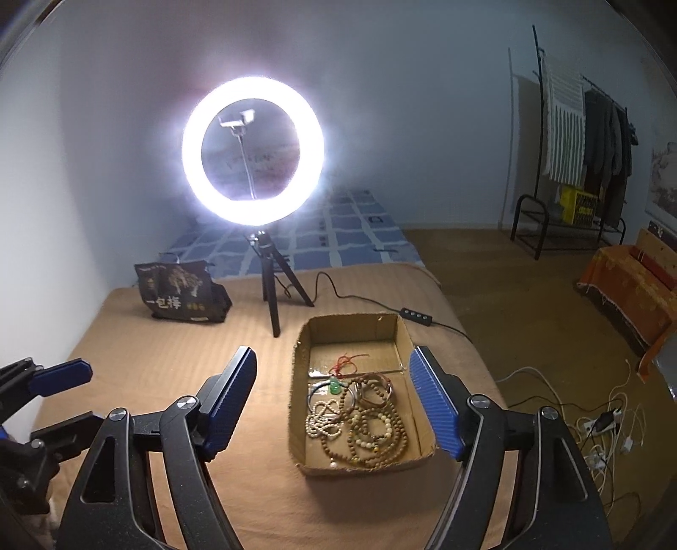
Operator: Which has the larger distance to the camera, the spot at column 215, row 75 or the spot at column 510, row 445?
Robot: the spot at column 215, row 75
Operator: What's the straight distance from the spot at column 342, row 369 over to the spot at column 473, row 353 (cm)? Round it.
Robot: roughly 25 cm
Operator: closest to cam between the spot at column 539, row 320 and the spot at column 358, row 67?
Robot: the spot at column 539, row 320
Operator: Work out how far the spot at column 342, row 369 is from the camera's viewpoint. [cm] Round it.
Robot: roughly 41 cm
Operator: Calculate the distance from the spot at column 539, row 320 to the spot at column 510, row 445. [cm] Round it.
Robot: roughly 122 cm
Operator: Need depth of the spot at column 473, row 353 from the camera. [cm] Round it.
Robot: roughly 43 cm
Operator: Checking: how far is the spot at column 358, row 67 from the spot at column 244, row 191 (cm)? Round it.
Robot: roughly 144 cm
Operator: What is the depth value of the spot at column 244, row 191 (cm)? Round it.
Robot: roughly 42 cm
